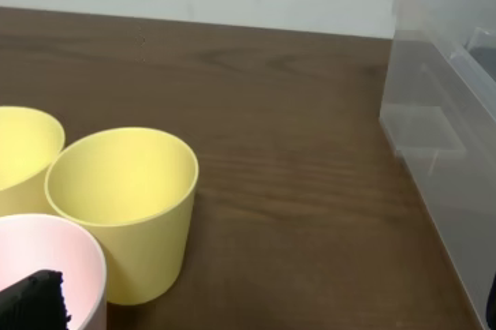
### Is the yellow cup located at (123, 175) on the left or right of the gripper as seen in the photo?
left

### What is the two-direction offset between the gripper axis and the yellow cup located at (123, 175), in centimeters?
left: 8.9 and down: 7.1

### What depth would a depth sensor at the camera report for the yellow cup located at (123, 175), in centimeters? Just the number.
27.4

